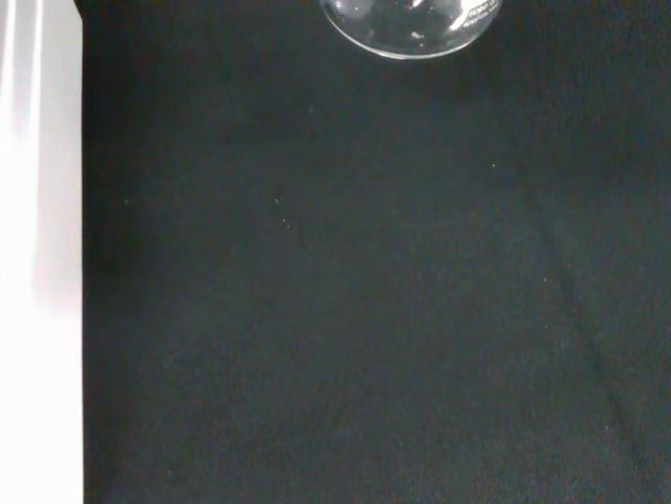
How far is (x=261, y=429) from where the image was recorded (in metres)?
0.238

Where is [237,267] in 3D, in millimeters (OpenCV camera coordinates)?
(-42, 6, 266)

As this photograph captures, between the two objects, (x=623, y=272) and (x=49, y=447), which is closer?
(x=49, y=447)

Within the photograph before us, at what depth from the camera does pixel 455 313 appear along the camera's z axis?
262mm

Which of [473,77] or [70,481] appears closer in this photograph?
[70,481]

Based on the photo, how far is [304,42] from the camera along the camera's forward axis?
321 millimetres

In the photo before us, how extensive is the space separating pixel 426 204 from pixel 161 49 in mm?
150

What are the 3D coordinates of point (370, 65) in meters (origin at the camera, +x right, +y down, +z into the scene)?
(0.016, -0.093, 0.317)

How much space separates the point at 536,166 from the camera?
0.971 ft

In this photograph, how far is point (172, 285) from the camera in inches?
10.27

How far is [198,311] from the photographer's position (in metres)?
0.257

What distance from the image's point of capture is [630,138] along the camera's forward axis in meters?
0.306

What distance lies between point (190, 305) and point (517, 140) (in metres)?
0.167

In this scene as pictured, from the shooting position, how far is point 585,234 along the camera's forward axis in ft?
0.923

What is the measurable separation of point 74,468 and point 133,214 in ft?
0.341

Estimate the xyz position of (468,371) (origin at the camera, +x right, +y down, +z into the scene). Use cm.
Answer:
(5.1, 4.6, 25.2)

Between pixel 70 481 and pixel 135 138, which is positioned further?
pixel 135 138

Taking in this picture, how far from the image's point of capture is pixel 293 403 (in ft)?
0.795

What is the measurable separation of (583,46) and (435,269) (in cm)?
15.3

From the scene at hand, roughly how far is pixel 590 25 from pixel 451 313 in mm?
183

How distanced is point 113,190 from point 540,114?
0.657 feet
